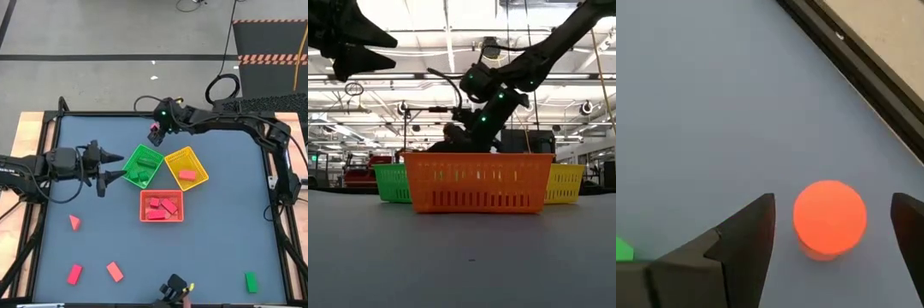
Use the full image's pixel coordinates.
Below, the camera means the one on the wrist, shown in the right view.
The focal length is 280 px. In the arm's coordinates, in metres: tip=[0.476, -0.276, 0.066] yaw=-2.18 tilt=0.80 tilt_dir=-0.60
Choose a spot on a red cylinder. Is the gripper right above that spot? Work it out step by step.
Red cylinder: at (829, 218)
Spot straight below the gripper: (833, 202)
Offset right in the image ≈ -0.001 m
Offset up in the image ≈ -0.007 m
Image right, in the arm's axes = (cos(yaw), sin(yaw)) = (cos(-2.18), sin(-2.18)) = (-0.572, -0.820)
Image up, in the arm's axes = (-sin(yaw), cos(yaw)) = (0.820, -0.572)
Move = offset right × image right + offset up × image up = -0.001 × (-0.572, -0.820) + (-0.007) × (0.820, -0.572) = (-0.005, 0.005) m
Target = tip + move = (0.476, -0.276) + (-0.005, 0.005) = (0.471, -0.271) m
Length of the move = √((-0.005)² + 0.005²) = 0.007 m
Lined up (within 0.02 m)? 0.007 < 0.02, so yes
